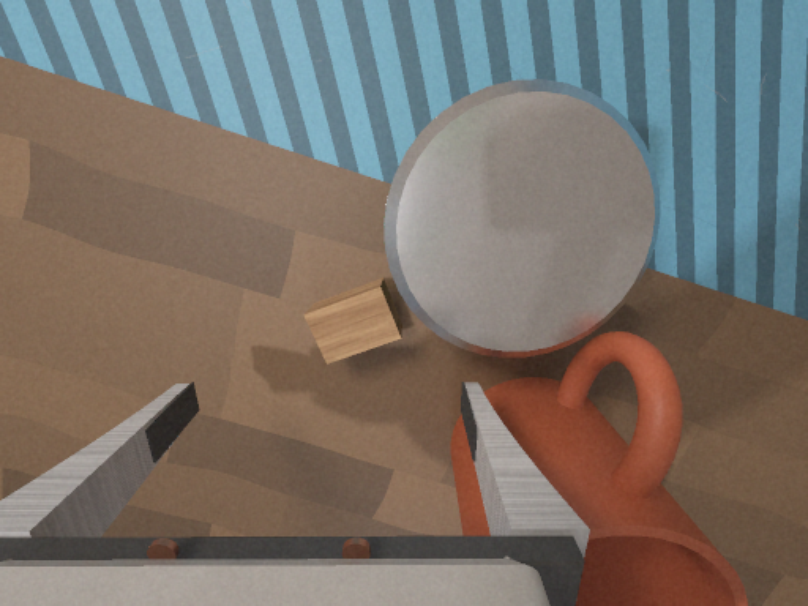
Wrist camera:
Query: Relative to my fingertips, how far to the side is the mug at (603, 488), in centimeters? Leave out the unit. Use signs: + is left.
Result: -8
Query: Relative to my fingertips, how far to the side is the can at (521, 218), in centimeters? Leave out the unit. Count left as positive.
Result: -6
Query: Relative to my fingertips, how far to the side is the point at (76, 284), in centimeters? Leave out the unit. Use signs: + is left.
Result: 11
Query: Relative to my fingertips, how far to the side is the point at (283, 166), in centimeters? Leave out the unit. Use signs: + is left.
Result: 2
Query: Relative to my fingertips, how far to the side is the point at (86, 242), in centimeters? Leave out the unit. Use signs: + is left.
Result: 10
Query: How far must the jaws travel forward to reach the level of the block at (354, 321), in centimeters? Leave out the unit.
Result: 2
